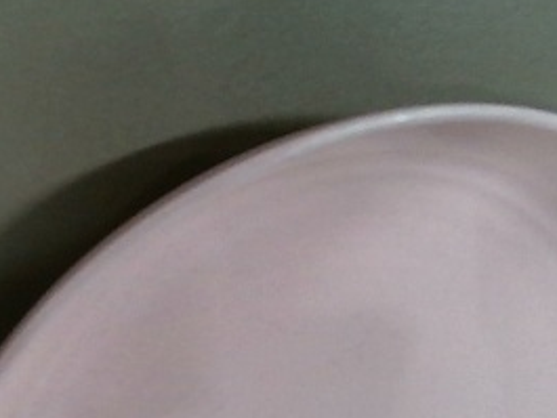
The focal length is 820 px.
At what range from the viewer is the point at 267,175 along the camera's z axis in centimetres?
15.9

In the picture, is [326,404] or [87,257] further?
[326,404]

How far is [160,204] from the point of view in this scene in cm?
15.3

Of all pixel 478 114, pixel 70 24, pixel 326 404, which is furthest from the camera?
pixel 326 404

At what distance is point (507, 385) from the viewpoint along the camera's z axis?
0.211m

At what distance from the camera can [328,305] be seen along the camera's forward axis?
180 millimetres

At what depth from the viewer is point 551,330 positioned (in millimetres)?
209

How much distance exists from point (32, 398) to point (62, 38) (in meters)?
0.070

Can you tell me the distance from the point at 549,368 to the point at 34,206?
0.136 metres

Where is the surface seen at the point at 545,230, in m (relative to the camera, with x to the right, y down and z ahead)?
(0.058, 0.005, 0.194)

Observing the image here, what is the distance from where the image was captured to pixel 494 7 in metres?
0.176

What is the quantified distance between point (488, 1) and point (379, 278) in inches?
2.41

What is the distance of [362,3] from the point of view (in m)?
0.162

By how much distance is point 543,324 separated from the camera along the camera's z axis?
0.681ft

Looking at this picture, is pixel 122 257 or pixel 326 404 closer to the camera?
pixel 122 257

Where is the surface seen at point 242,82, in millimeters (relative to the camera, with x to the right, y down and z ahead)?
(-7, -24, 157)

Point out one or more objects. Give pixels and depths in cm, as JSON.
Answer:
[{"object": "pink plate", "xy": [362, 385], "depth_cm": 19.2}]

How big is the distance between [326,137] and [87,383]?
0.221 ft
